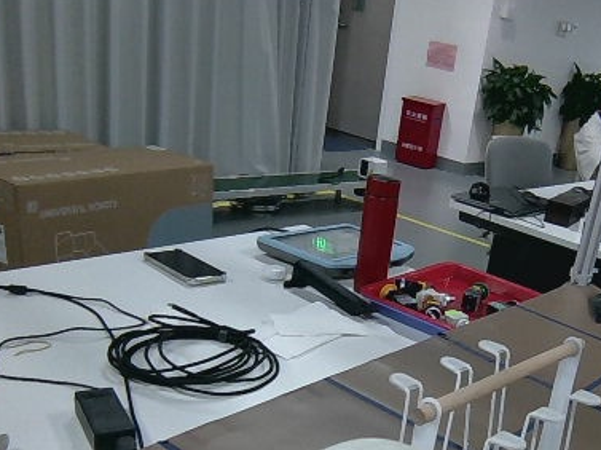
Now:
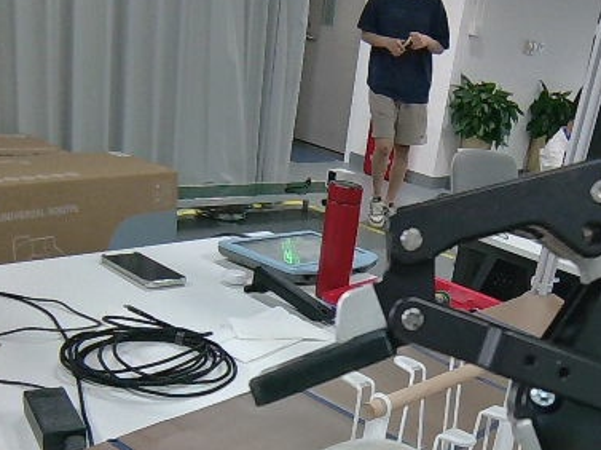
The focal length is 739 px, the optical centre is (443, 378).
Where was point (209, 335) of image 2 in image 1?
[252, 333]
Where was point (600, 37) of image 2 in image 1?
out of view
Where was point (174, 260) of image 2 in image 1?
[214, 257]
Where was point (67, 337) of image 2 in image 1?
[114, 336]
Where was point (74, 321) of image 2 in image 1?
[120, 320]
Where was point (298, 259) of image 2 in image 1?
[336, 253]
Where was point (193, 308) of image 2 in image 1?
[235, 305]
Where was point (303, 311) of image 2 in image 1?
[342, 306]
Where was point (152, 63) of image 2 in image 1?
[186, 56]
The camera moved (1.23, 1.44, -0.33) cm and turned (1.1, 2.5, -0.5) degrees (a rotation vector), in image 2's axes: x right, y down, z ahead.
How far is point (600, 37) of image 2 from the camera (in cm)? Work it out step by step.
Match in image 1: out of view, so can't triangulate
Depth ≈ 129.7 cm
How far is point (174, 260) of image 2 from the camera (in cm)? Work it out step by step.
Match in image 1: (214, 257)
Lens distortion: small
Without the rotation = (214, 257) rotated by (-1.1, -2.5, 0.5) degrees = (180, 268)
Parallax in y = 268 − 260 = 8 px, too small to triangulate
Depth ≈ 145.5 cm
